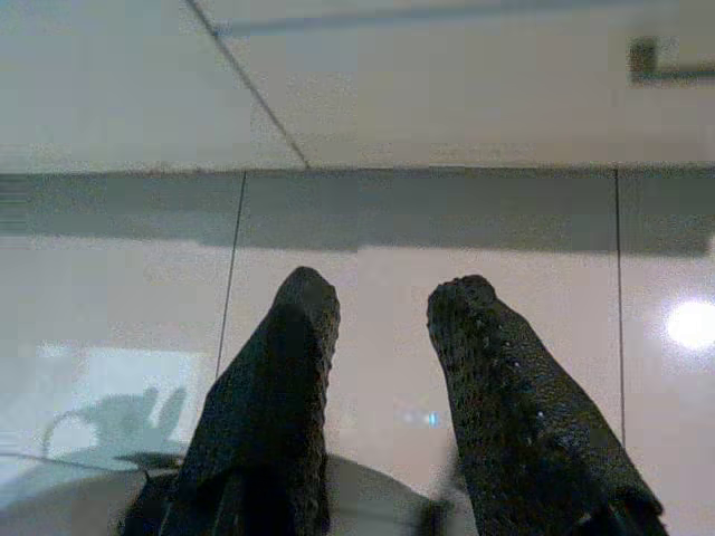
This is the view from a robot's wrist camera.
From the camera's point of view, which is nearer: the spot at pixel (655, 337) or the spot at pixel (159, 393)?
spot at pixel (655, 337)
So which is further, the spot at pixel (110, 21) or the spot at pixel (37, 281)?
spot at pixel (37, 281)
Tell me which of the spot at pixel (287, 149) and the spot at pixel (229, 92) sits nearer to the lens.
spot at pixel (229, 92)
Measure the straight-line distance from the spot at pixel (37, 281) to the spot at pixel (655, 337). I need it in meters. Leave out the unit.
1.010
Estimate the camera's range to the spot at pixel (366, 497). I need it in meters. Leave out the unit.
0.604
